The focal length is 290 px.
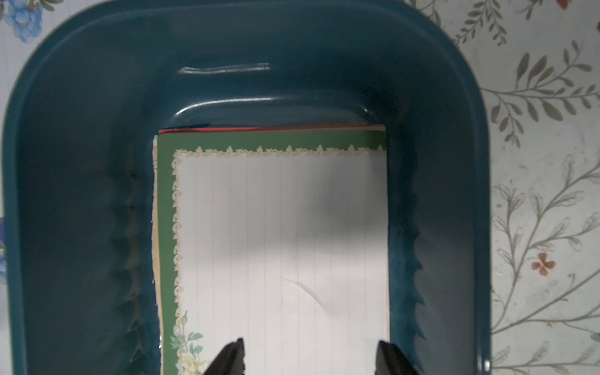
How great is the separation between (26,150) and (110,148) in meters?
0.04

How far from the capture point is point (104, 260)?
0.436 ft

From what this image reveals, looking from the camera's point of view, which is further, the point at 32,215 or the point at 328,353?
the point at 328,353

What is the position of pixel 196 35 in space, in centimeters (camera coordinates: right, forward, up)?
(-3.9, 11.3, 5.4)

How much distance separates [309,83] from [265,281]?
100 millimetres

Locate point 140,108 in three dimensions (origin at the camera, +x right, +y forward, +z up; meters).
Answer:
(-0.077, 0.145, 0.036)

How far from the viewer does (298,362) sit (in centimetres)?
15.5

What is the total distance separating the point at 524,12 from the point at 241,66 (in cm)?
15.5

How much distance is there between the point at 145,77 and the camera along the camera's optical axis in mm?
133

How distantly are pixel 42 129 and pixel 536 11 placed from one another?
0.24 m

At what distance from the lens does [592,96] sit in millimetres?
150

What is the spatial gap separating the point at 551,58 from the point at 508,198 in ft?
0.24

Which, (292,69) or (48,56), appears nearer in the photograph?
(48,56)

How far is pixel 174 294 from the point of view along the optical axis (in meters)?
0.16

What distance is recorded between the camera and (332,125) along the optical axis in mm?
152

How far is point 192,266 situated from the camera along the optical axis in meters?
0.16

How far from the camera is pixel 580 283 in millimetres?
152

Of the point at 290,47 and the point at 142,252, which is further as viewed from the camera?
the point at 142,252

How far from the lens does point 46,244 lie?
0.11 m

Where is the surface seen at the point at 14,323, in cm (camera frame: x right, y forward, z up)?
(-9.7, 10.1, -4.4)

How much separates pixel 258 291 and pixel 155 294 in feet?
0.18
